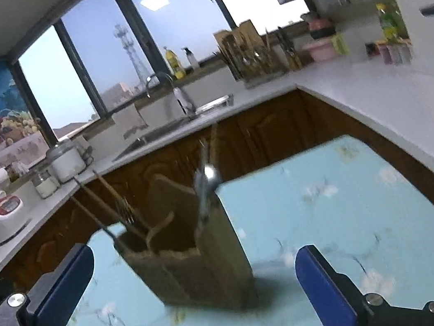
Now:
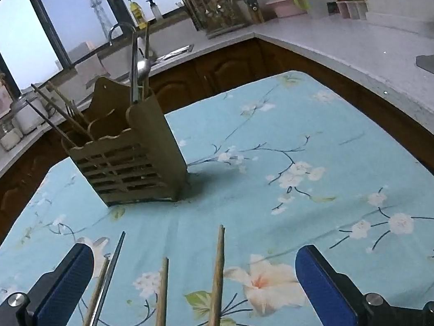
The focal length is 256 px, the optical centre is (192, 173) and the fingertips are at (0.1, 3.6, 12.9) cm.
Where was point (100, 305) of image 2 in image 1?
out of view
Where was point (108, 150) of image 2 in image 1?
[171, 265]
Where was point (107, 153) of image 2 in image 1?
[169, 266]
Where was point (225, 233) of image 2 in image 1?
out of view
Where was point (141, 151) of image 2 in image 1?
[208, 271]
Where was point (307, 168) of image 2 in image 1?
[379, 279]
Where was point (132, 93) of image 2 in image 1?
[198, 208]
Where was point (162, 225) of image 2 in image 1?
out of view
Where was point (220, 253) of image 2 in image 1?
out of view
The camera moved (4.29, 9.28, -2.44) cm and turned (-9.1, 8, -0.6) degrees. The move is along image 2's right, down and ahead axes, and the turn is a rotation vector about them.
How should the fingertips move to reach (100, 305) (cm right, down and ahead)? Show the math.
In image 1: out of view, so can't triangulate
Depth ≈ 24.3 cm
Right of the camera ≈ -10.2 cm
Down from the camera ≈ 14.6 cm
Offset = (right, down, depth) − fingertips = (-10.2, 14.6, 24.3) − (0.1, 3.6, 12.9) = (-10.3, 11.0, 11.4) cm
Between the fingers? no
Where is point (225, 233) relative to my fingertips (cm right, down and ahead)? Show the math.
In image 1: out of view, so can't triangulate
Depth ≈ 26.3 cm
Right of the camera = (x − centre x) × depth ÷ focal length = (225 − 192) × 26.3 ÷ 256 = 3.4 cm
Down from the camera = (y − centre y) × depth ÷ focal length = (233 − 173) × 26.3 ÷ 256 = 6.2 cm
Offset = (right, down, depth) − fingertips = (3.4, 6.2, 26.3) − (0.1, 3.6, 12.9) = (3.3, 2.6, 13.4) cm
Between the fingers? no
